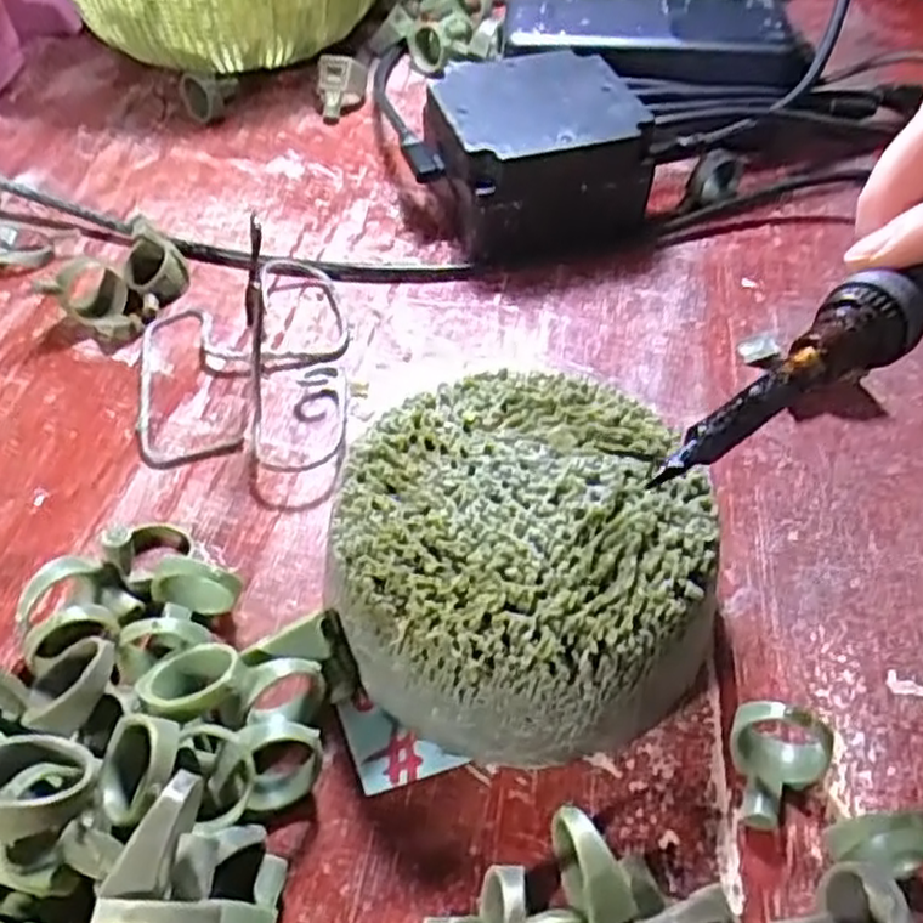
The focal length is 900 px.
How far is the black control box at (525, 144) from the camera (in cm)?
37.8
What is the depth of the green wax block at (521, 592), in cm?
24.9
